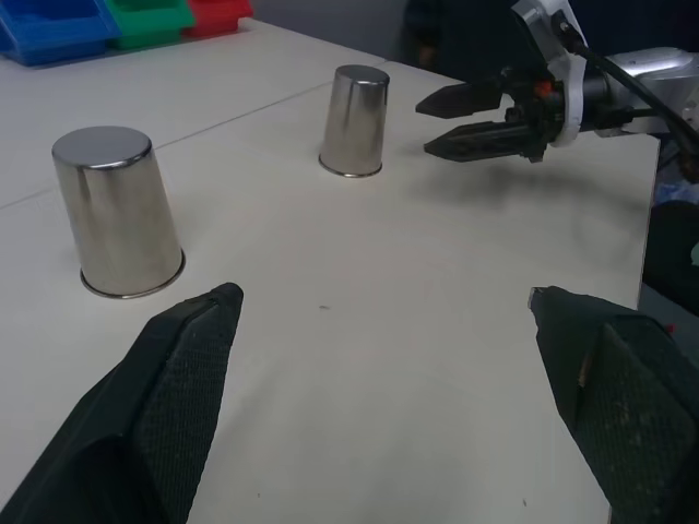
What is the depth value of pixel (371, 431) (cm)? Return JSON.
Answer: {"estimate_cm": 19.5}
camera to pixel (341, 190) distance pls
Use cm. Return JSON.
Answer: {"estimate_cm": 35.9}
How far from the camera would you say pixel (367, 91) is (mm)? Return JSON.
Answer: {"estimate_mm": 349}
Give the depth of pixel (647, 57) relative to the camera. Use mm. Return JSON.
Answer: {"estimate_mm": 307}
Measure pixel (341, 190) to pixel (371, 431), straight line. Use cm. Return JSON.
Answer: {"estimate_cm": 21.5}
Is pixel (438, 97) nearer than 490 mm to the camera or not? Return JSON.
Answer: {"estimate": true}
